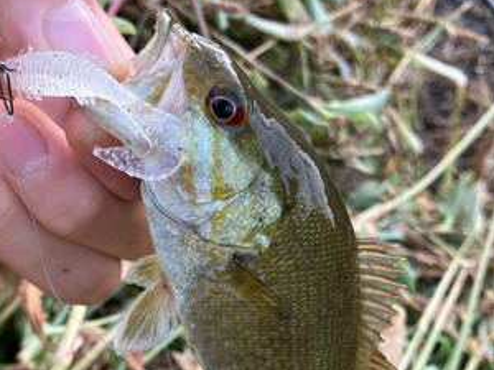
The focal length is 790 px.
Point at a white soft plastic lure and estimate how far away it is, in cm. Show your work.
Pixel: (106, 109)
Edge pixels: (18, 55), (181, 161)
Span in pixels = √((181 − 18)² + (161 − 55)²) = 194 px
Real span ≈ 4.5 cm
Depth = focal length × real span / span in pixels = 790 × 4.5 / 194 = 18.3 cm
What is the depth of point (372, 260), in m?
0.208
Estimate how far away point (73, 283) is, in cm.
23.1
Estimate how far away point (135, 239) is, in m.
0.231
